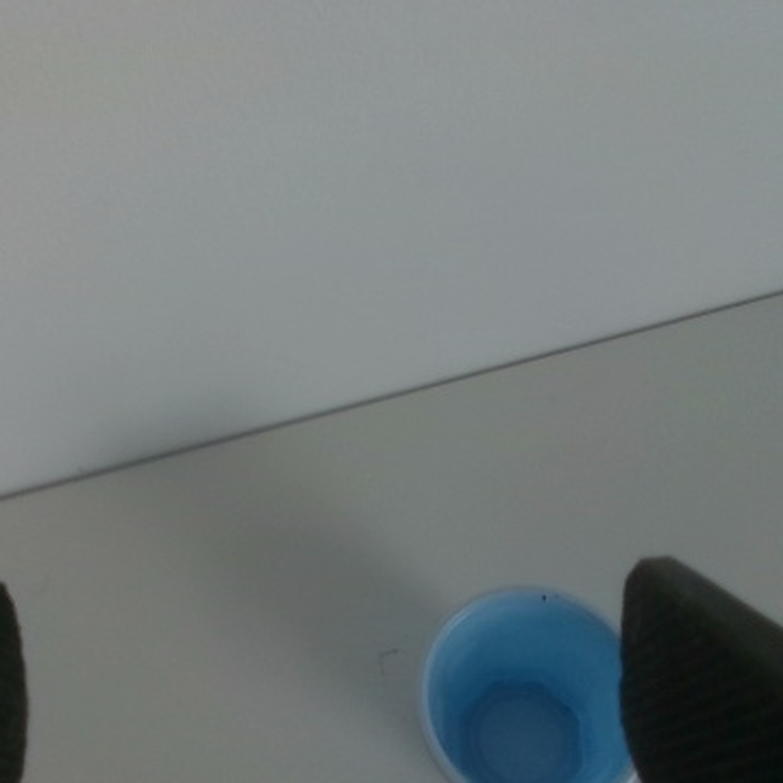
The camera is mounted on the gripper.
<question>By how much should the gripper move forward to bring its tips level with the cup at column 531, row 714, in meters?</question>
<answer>Looks like 0.181 m.</answer>
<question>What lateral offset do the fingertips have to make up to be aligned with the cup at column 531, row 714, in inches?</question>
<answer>3.1 in to the right or so.</answer>
